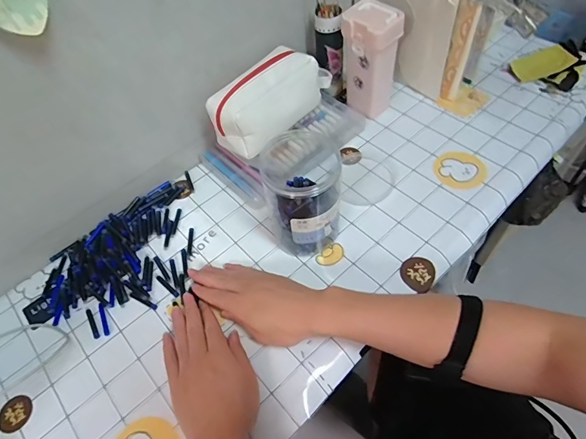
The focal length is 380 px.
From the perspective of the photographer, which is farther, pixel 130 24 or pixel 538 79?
pixel 538 79

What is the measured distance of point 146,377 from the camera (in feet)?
1.55

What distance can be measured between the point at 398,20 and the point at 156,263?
516mm

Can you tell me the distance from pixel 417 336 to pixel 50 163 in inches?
19.94

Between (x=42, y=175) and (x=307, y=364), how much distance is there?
1.410 feet

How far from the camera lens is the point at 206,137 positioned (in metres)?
0.66

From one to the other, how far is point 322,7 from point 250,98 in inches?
8.40

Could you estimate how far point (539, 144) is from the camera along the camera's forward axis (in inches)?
25.65

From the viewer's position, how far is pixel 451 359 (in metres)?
0.39

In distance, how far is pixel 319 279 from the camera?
0.54 metres

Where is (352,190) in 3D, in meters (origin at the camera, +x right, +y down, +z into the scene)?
(0.096, -0.046, 0.621)

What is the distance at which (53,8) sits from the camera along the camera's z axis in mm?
414

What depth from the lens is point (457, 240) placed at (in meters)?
0.56

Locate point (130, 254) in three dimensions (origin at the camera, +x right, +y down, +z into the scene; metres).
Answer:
(-0.241, 0.051, 0.572)

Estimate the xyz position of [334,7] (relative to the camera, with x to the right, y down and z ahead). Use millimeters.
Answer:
(68, -347, 630)

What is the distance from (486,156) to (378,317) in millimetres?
383

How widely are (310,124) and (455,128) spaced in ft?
0.86

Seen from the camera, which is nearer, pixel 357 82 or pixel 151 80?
pixel 151 80

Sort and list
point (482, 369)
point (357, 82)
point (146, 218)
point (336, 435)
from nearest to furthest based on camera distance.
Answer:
point (482, 369) → point (146, 218) → point (357, 82) → point (336, 435)

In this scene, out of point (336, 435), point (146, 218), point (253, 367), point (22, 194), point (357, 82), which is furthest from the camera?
point (336, 435)

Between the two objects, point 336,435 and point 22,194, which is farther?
point 336,435

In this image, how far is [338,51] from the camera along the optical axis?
683mm

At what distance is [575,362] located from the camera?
1.083ft
